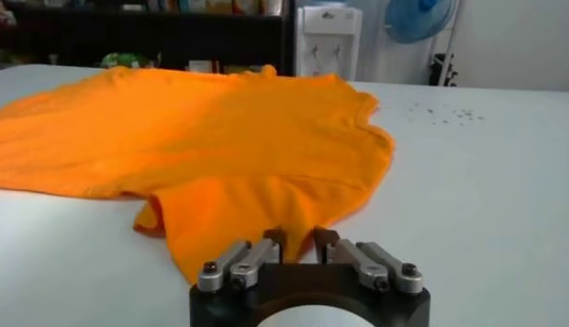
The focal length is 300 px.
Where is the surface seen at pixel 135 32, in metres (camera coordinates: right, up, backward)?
(-0.932, 0.816, -1.868)

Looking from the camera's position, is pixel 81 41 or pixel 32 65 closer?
pixel 32 65

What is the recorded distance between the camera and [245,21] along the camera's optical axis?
5.673ft

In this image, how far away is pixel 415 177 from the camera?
0.30 metres

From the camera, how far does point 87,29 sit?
6.248 feet

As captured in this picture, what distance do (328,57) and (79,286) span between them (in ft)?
4.80

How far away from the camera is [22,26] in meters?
1.66

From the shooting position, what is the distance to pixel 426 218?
0.818ft

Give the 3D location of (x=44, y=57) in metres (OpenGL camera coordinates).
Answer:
(-1.347, 0.594, -1.676)

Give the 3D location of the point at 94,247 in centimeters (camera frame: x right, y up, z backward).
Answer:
(-13.7, -6.1, -21.6)

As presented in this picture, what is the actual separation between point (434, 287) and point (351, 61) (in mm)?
1412

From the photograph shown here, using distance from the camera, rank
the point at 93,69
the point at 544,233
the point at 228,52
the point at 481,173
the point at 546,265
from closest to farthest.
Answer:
the point at 546,265
the point at 544,233
the point at 481,173
the point at 93,69
the point at 228,52

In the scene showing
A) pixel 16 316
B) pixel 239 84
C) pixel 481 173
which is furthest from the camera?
pixel 239 84

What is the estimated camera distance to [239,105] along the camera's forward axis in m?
0.47

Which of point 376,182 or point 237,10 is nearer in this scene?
point 376,182

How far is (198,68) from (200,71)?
19mm

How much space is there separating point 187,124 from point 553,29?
6.887 ft

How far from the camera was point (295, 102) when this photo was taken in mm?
474

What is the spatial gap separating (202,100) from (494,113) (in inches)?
18.17

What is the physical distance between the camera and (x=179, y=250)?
0.23 meters

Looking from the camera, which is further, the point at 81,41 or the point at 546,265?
the point at 81,41

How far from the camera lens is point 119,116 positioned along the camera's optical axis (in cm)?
42.7

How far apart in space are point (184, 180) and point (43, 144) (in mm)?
202
